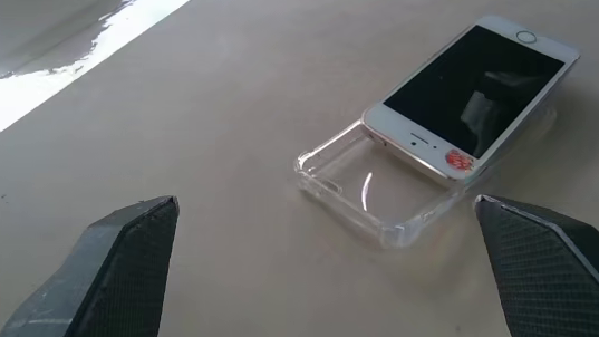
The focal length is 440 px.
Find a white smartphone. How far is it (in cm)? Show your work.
Pixel: (448, 117)
Endpoints: (432, 58), (516, 130)
Apparent size = √((516 - 432)² + (130 - 58)²) = 111 px
Actual size ≈ 5.4 cm
Distance = focal length × actual size / apparent size = 440 × 5.4 / 111 = 21.4 cm
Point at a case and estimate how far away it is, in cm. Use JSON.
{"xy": [374, 192], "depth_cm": 18.0}
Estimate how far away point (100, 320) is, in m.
0.064
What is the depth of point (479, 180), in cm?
18.3
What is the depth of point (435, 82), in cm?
21.0
